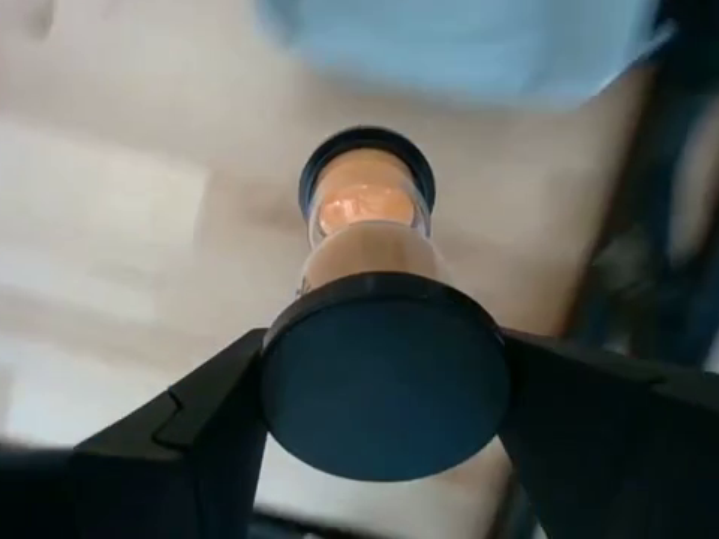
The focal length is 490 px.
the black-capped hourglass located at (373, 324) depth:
7.9 centimeters.
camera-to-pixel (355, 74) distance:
25.0 centimeters.
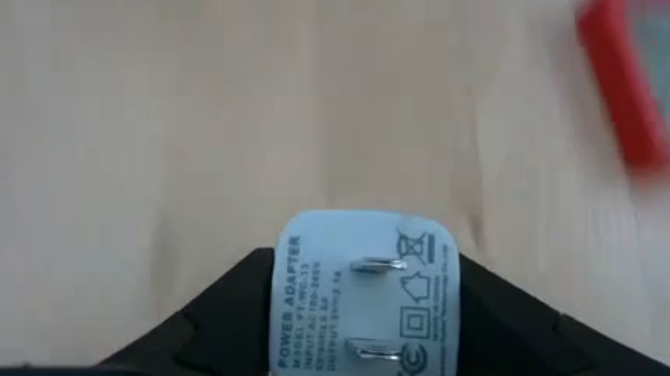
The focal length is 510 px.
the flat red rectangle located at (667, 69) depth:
16.0 centimeters.
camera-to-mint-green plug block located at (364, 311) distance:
8.2 centimeters.
